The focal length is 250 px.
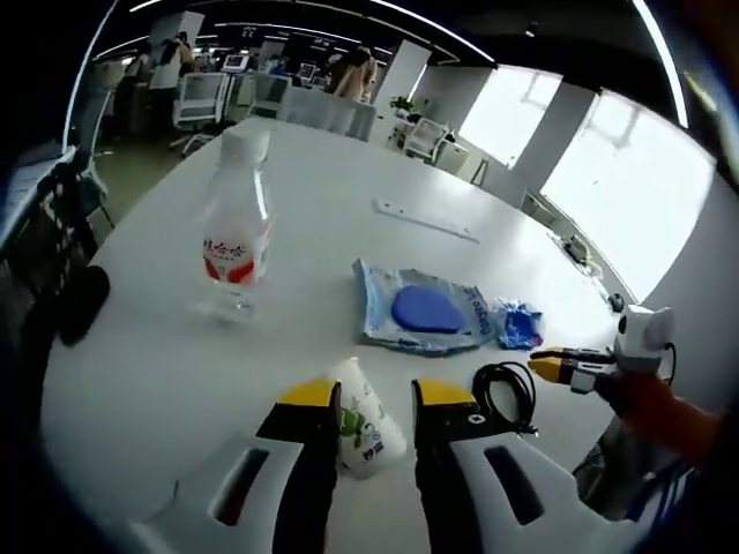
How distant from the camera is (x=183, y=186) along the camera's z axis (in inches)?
11.99

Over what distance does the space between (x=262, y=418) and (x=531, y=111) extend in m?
3.995

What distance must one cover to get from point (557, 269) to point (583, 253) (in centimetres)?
79.8

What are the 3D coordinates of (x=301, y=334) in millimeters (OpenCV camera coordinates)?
(-74, 58, 230)

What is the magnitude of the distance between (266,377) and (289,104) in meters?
1.052

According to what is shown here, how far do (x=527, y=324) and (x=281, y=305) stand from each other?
40.0 cm

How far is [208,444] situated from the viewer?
4.69 inches

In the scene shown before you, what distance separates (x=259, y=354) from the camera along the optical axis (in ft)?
0.642

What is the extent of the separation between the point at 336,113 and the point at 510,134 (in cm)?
314.3

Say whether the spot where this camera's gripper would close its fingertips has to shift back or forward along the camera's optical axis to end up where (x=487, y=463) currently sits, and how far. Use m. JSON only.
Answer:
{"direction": "back", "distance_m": 0.076}

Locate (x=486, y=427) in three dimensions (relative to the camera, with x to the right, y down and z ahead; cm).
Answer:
(3.8, 5.3, 6.7)

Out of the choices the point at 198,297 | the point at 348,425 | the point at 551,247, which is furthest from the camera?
the point at 551,247

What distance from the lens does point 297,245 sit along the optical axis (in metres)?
0.318

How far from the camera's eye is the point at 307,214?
1.248ft

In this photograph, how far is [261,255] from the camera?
0.165 metres

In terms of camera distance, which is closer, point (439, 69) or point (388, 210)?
point (388, 210)

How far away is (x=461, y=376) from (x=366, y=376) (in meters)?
0.121

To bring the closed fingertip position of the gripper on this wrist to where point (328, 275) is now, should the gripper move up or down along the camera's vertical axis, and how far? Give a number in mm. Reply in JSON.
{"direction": "up", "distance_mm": 51}

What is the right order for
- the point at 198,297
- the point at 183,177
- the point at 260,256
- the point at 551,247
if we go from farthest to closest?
the point at 551,247
the point at 183,177
the point at 198,297
the point at 260,256

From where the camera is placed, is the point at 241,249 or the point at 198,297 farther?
the point at 198,297

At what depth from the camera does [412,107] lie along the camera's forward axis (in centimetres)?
293.1

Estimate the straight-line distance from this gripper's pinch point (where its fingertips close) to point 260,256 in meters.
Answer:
0.112

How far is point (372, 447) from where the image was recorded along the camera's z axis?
129 millimetres

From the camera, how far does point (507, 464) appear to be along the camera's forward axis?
4.6 centimetres

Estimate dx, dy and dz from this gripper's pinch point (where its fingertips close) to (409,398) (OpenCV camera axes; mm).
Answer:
(35, 73, 98)

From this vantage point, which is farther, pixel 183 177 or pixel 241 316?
pixel 183 177

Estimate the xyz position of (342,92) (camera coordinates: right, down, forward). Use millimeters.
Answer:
(-355, -1874, 1977)
